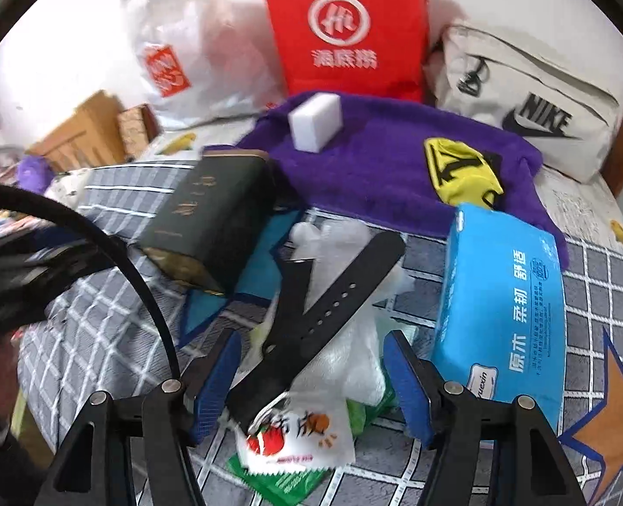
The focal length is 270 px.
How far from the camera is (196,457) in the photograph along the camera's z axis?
0.444ft

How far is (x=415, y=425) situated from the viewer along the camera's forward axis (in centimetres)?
6.8

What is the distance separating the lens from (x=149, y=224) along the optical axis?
7.56 inches

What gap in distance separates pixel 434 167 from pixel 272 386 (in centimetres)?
24.3

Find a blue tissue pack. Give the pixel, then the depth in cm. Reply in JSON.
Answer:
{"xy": [502, 312], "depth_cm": 11.5}

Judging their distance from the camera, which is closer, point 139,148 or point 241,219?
point 241,219

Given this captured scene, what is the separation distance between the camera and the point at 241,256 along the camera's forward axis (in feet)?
0.70

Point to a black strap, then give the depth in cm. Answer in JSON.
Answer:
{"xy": [329, 299], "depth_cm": 13.6}

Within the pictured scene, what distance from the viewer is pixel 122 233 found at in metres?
0.28

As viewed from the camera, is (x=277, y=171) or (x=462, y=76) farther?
(x=462, y=76)

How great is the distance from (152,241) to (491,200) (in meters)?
0.29

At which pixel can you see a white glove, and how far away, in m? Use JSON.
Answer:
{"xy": [350, 352], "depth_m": 0.130}

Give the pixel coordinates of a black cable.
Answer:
[129,268]

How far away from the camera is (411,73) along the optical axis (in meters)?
0.29

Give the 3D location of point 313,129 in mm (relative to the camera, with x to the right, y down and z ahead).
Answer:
(2, -138, 277)

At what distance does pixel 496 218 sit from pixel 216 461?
25.8 cm

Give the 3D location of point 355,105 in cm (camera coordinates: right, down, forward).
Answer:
(6.4, -21.5, 34.3)

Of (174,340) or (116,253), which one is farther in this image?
(174,340)

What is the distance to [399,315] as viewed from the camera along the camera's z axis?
185 millimetres

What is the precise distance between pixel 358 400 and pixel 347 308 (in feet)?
0.16

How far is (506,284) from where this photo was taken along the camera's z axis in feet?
0.41
